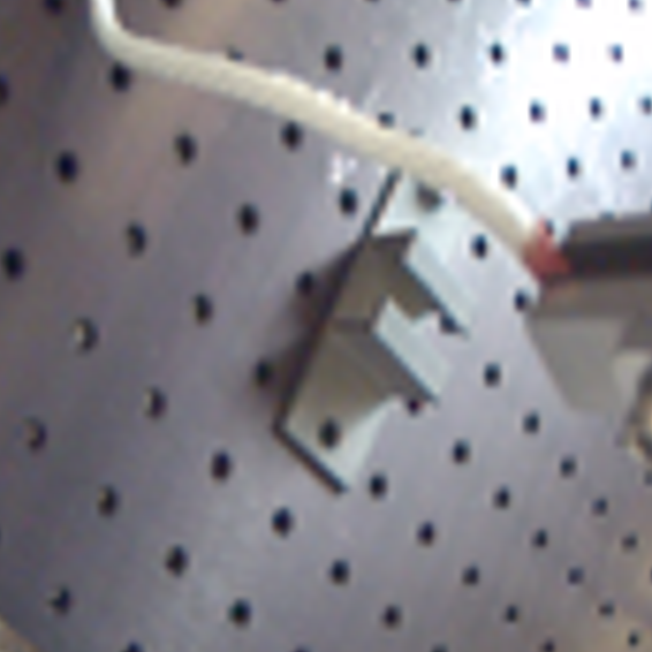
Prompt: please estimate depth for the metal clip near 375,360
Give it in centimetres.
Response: 23.9 centimetres, roughly.

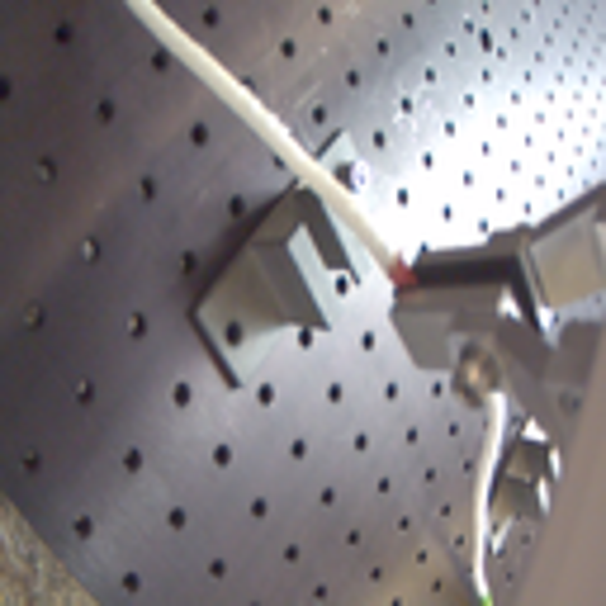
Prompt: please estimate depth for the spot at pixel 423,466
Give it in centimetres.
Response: 24.9 centimetres, roughly.

